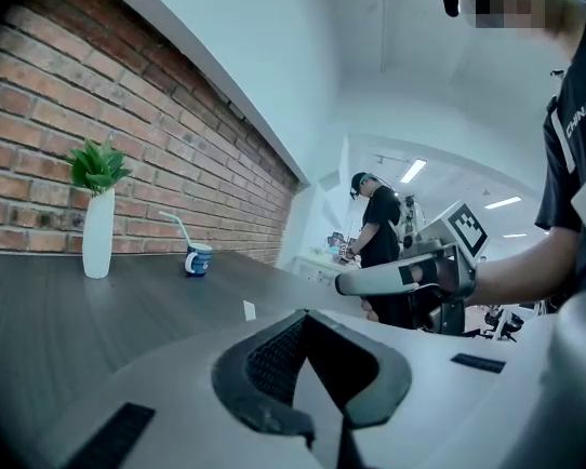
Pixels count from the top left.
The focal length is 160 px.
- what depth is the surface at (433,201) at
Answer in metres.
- 3.79 metres
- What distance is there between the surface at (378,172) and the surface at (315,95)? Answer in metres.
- 3.30 metres
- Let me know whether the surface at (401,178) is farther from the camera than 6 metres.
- no
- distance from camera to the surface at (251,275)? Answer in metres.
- 0.64 metres
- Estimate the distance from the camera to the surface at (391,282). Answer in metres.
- 0.14 metres
